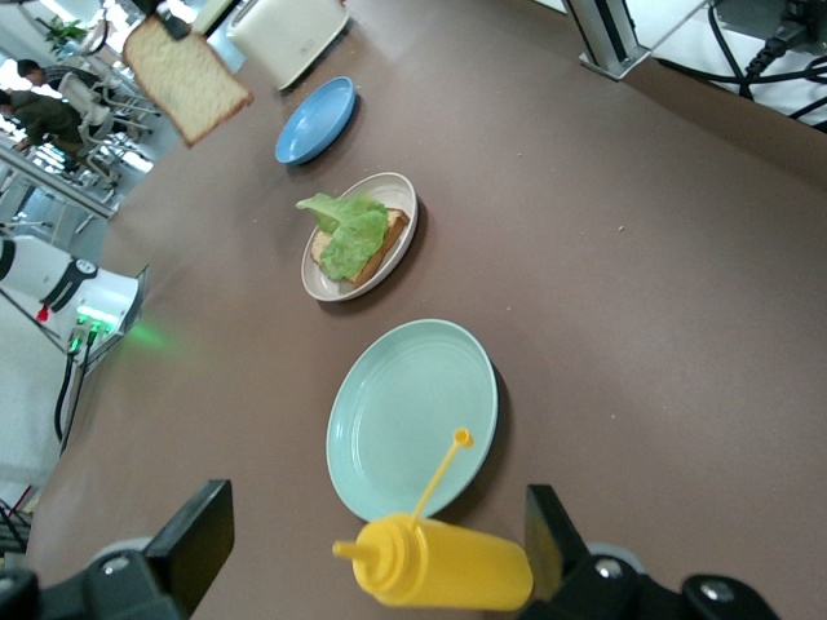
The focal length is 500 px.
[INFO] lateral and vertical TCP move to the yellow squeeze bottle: 0.9 cm right, 8.6 cm down
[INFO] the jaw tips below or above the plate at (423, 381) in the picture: below
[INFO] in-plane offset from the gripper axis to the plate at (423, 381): 2.0 cm right, 4.7 cm down
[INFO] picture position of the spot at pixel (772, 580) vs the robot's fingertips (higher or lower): lower
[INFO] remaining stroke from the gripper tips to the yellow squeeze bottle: 9.5 cm
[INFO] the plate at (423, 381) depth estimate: 49.6 cm
